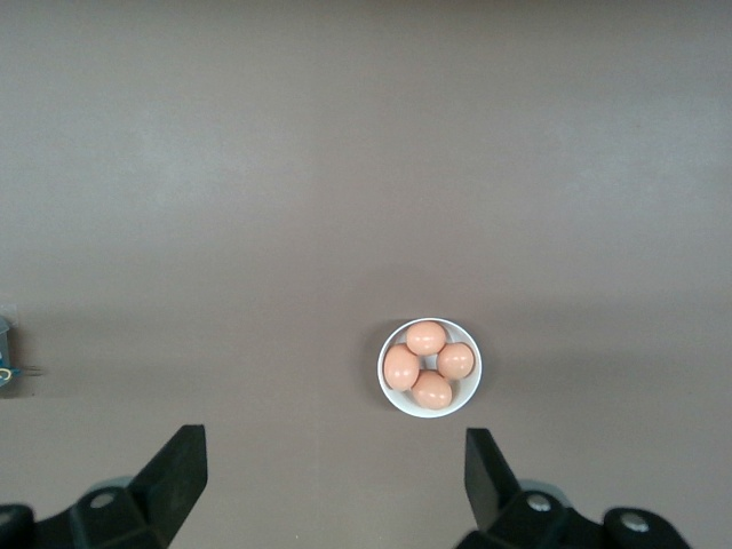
Query: Relative to my gripper, is the white bowl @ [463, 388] on the left or the right? Answer in a sentence.
Result: The answer is right.
Query: Horizontal alignment with the orange-brown egg @ [400, 360] requires moving which way, left or right? Tell me briefly.
Result: Looks like right.
Query: gripper pushed 20 cm where it points... still short of the white bowl? (Y/N)
Result: Y
Query: What's the approach-axis offset to the orange-brown egg @ [400, 360] from the fingertips, in centimetres? Tell me briefly.
Result: Approximately 33.4 cm.
